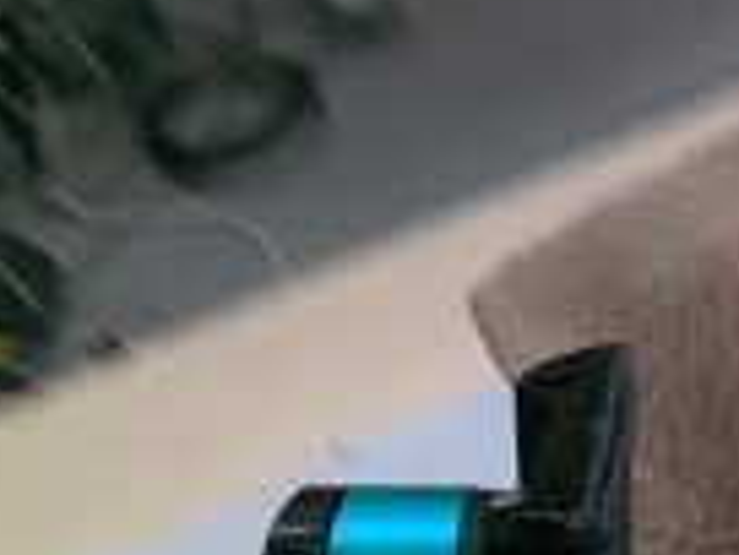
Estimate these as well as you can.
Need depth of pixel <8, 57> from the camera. Approximately 1.575 metres
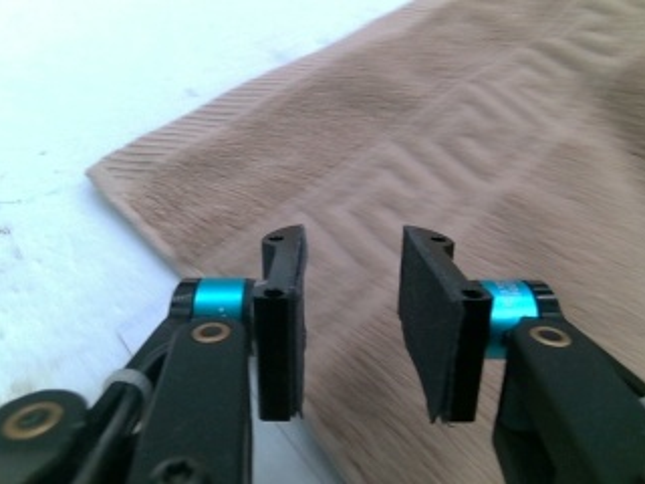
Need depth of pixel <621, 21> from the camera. Approximately 0.228 metres
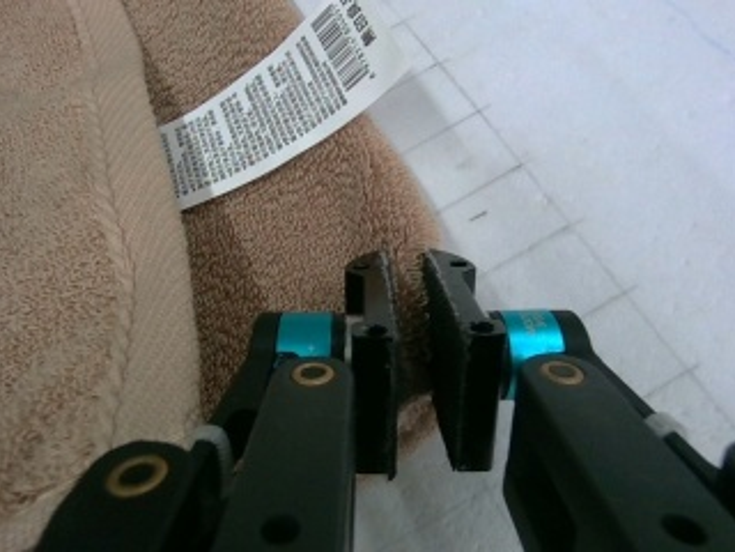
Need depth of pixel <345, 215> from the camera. Approximately 0.111 metres
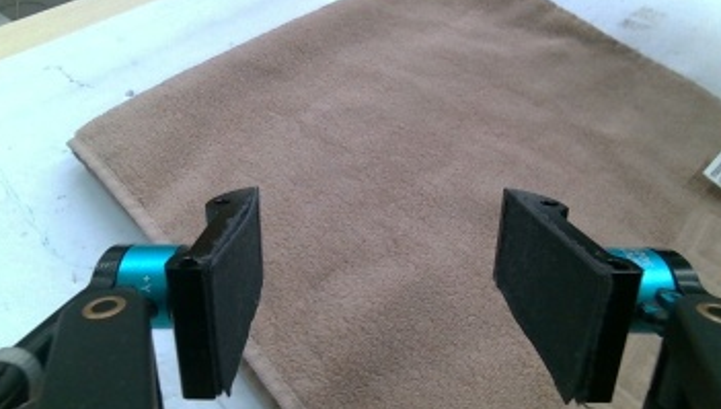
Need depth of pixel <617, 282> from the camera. Approximately 0.070 metres
